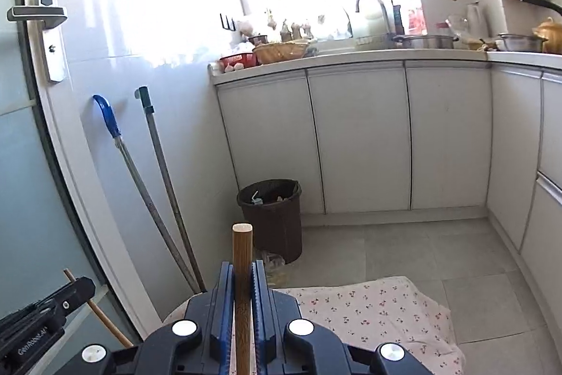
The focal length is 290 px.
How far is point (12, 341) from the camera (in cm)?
9.9
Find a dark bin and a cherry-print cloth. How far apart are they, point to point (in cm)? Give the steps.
Dark bin: at (275, 221), depth: about 108.0 cm
Cherry-print cloth: at (370, 313), depth: about 52.8 cm
Offset across the image: about 20.8 cm
Depth offset = 108.0 - 52.8 = 55.2 cm
Total distance = sqrt(offset across the image^2 + depth offset^2) = sqrt(20.8^2 + 55.2^2) = 59.0 cm
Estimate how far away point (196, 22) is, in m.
1.070
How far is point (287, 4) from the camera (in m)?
1.492
